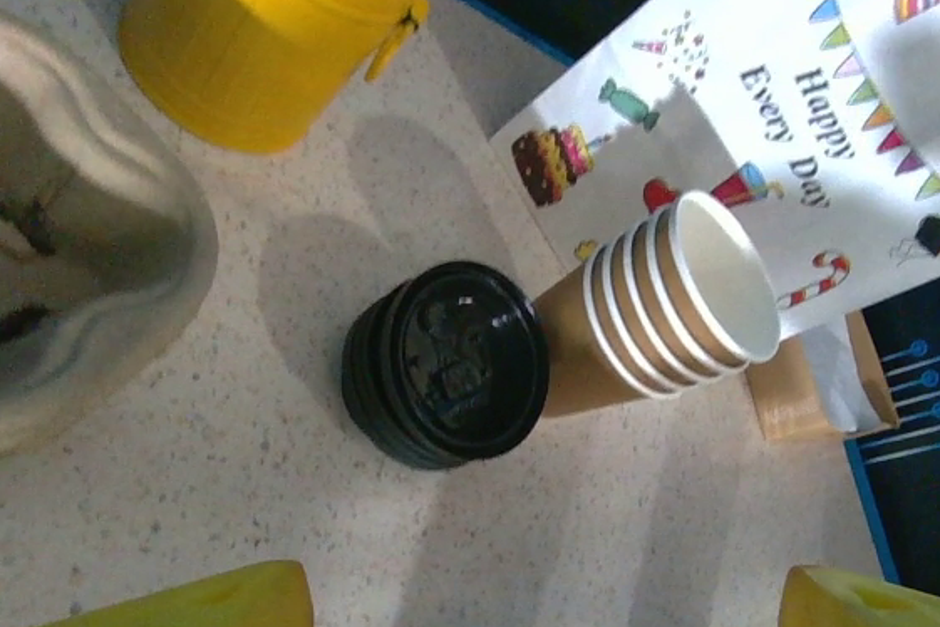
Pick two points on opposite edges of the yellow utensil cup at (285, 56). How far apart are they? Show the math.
Actual size: about 11.7 cm
Edge pixels: (121, 56), (391, 56)
Size in the image = 391 - 121 = 270 px
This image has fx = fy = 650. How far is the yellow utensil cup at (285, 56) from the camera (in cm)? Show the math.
Distance from the camera = focal length * actual size / size in the image = 650 * 11.7 / 270 = 28.2 cm
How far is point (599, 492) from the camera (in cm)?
40.9
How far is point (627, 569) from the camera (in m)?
0.403
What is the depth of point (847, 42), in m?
0.323
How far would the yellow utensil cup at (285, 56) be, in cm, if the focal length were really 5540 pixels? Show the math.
Distance from the camera = focal length * actual size / size in the image = 5540 * 11.7 / 270 = 240.1 cm
